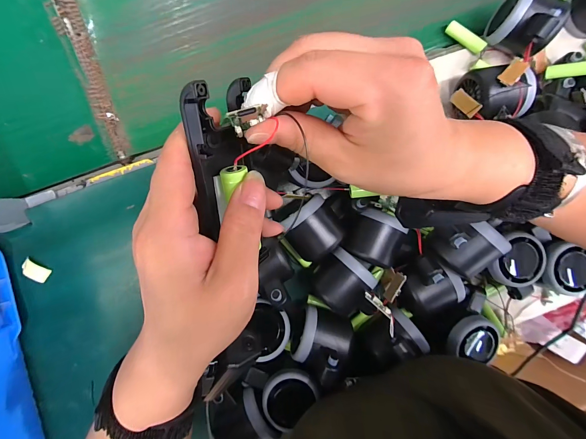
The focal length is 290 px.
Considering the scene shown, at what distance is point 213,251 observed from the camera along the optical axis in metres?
0.136

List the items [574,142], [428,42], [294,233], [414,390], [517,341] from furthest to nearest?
[517,341]
[428,42]
[294,233]
[414,390]
[574,142]

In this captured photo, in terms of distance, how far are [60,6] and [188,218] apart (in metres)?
0.384

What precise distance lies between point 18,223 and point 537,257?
55.4cm

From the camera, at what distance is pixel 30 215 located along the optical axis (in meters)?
0.315

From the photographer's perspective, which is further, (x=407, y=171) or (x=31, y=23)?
(x=31, y=23)

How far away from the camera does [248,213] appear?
0.135 meters

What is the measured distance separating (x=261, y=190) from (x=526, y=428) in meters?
0.218

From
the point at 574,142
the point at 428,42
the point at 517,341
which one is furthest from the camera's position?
the point at 517,341

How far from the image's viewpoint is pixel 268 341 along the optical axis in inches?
11.40

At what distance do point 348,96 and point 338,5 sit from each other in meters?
0.309

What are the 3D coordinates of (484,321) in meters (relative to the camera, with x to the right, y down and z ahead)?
(0.196, 0.104, 0.315)

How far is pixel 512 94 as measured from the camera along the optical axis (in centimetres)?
29.2

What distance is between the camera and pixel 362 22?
1.121 ft

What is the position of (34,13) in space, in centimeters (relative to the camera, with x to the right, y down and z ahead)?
(-30.1, -24.0, 31.9)

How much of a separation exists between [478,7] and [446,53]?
6.8 centimetres

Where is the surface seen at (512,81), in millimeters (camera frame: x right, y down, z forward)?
(214, -137, 290)

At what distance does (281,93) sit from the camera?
118 millimetres

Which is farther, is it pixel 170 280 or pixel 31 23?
pixel 31 23

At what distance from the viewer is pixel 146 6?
0.327 metres

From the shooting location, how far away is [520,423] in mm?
196
